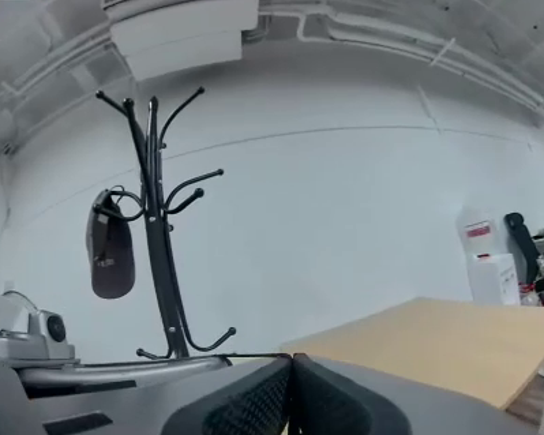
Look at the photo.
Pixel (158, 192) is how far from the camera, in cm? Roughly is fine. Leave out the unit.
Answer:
48
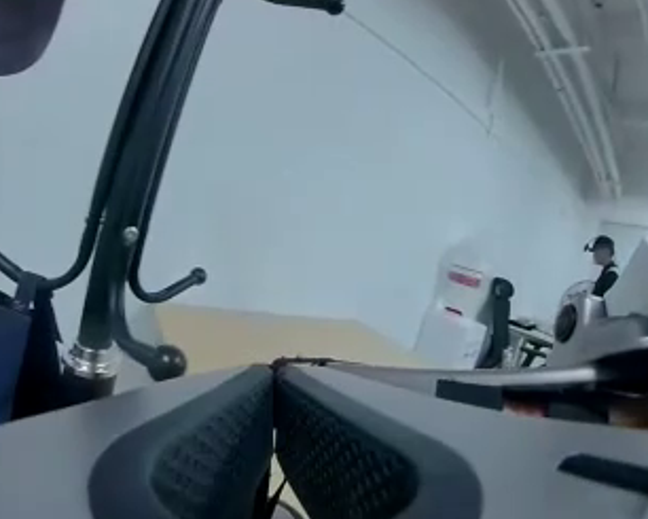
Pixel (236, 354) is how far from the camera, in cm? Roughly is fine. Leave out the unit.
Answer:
97
